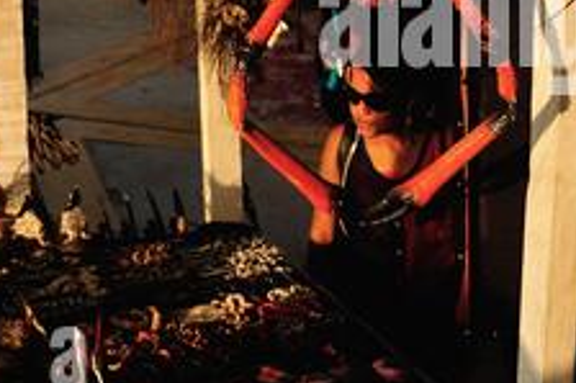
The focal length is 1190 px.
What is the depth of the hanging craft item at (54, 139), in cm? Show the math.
Endpoints: (44, 112), (44, 172)
Real span ≈ 28.0 cm
Apparent span = 172 − 112 = 60 px
Depth = focal length × real span ÷ apparent span = 1190 × 28.0 ÷ 60 = 555.3 cm
